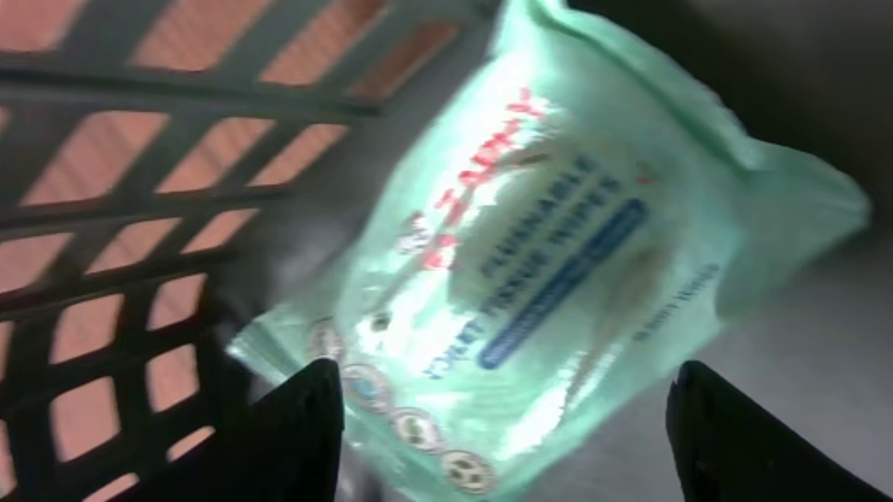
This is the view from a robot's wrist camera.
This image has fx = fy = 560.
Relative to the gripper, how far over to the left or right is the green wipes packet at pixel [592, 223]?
Right 2 cm

